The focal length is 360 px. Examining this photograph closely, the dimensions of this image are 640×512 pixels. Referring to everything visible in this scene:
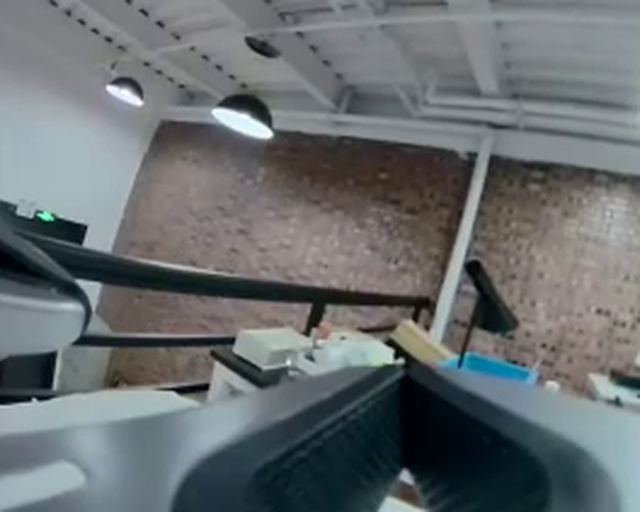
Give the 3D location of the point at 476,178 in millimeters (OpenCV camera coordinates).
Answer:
(1311, -640, 2821)

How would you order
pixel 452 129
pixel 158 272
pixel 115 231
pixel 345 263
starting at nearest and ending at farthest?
pixel 158 272, pixel 452 129, pixel 345 263, pixel 115 231

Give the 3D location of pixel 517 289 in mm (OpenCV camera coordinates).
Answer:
(1550, 315, 2637)

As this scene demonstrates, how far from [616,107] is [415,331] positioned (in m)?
2.753

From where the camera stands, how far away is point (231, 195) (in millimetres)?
4674

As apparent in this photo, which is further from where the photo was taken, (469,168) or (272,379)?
(469,168)

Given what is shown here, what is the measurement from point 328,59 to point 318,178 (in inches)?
49.98

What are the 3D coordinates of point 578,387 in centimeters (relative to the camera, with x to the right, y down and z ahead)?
(185.7, 106.6, 226.9)

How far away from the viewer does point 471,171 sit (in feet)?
9.835

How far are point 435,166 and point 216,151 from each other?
3.192m

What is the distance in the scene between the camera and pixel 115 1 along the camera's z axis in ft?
10.825

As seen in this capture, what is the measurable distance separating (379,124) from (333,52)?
33.89 inches

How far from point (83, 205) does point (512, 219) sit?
611.7cm

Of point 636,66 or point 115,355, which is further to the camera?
point 115,355

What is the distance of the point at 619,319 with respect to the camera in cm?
215.9

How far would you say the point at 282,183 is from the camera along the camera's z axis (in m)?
4.216

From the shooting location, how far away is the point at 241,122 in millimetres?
2809

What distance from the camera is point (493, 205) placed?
2837 mm

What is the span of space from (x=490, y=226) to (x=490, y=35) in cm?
155.9

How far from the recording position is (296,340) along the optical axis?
4.351ft

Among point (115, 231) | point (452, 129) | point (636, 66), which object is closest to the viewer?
point (636, 66)

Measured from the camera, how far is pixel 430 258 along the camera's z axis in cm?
311.3

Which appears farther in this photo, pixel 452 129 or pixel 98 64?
pixel 98 64
